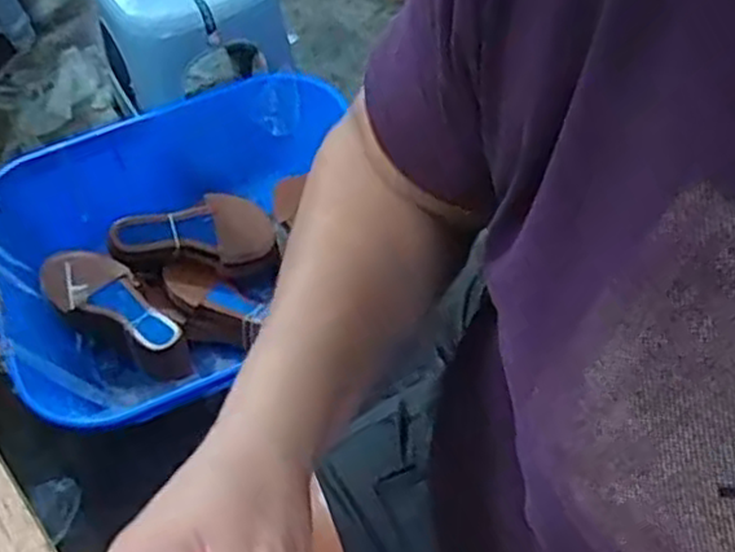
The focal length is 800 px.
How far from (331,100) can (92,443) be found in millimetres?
686

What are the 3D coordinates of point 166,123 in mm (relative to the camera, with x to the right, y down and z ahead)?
(-329, -246, 1318)

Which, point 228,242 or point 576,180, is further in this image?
point 228,242

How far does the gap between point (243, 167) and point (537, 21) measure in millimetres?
1172

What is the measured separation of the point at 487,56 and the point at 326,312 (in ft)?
0.447

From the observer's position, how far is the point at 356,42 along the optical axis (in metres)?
1.629

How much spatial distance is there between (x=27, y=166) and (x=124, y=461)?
1.581ft

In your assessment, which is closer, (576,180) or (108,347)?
(576,180)

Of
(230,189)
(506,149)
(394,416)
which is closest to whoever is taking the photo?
(506,149)

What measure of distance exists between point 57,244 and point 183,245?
22.4 centimetres

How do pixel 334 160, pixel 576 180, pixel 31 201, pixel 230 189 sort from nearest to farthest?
pixel 576 180, pixel 334 160, pixel 31 201, pixel 230 189

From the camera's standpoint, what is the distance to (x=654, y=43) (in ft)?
0.652

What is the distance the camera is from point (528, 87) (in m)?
0.235

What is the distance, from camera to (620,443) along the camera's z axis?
0.708 ft

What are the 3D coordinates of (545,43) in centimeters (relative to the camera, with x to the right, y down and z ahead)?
(4.8, -6.3, 22.5)

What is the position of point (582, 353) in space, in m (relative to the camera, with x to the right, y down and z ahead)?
(0.060, 0.022, 0.224)

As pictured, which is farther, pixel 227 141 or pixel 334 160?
pixel 227 141

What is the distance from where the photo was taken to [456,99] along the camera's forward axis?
27.1 cm

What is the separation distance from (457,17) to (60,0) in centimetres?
170.9

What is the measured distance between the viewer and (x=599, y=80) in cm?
21.3

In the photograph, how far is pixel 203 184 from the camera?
53.34 inches

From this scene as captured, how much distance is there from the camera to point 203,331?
1.187 metres

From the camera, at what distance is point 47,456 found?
109.7 centimetres
